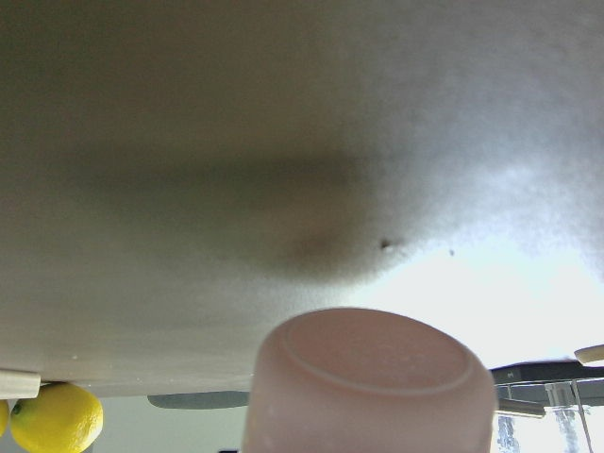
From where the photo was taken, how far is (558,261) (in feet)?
0.371

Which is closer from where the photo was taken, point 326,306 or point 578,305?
point 326,306

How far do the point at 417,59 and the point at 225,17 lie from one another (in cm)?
1.9

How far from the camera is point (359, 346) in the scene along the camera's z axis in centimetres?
9.5

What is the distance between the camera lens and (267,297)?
0.134m

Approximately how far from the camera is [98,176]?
2.40 inches

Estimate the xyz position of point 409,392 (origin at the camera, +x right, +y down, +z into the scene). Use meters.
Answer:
(0.021, 0.033, 0.087)

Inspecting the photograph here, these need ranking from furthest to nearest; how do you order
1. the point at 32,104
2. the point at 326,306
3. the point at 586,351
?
the point at 586,351, the point at 326,306, the point at 32,104

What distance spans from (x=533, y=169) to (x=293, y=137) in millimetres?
38

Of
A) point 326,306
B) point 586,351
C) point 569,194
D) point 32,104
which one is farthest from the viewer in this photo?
point 586,351

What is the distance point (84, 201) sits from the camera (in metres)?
0.068

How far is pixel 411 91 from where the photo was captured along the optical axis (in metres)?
0.047

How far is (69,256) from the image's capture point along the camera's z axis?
90mm

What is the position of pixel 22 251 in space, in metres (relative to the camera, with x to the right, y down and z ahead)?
(-0.056, 0.005, 0.087)

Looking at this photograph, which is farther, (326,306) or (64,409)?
(64,409)

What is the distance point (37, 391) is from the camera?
12.30 inches

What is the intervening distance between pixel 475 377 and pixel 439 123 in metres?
0.063

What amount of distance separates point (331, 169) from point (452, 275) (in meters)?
0.072

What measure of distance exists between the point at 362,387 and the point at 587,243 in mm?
62

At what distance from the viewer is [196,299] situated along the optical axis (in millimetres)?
131

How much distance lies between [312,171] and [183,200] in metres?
0.022

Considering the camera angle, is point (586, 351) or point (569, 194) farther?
point (586, 351)

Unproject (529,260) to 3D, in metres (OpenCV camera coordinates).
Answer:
(0.058, 0.009, 0.111)
